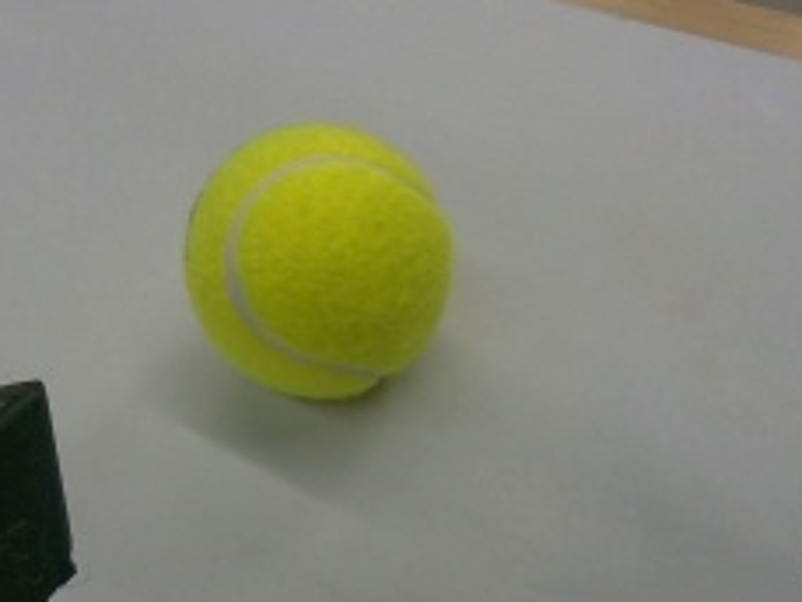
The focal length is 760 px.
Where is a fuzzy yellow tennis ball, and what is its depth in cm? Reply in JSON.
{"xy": [320, 260], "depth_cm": 15.8}
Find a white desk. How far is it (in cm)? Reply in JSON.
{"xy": [695, 225], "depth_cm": 25.0}
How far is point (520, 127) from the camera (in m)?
0.289
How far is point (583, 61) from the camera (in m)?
0.323
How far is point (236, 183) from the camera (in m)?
0.166
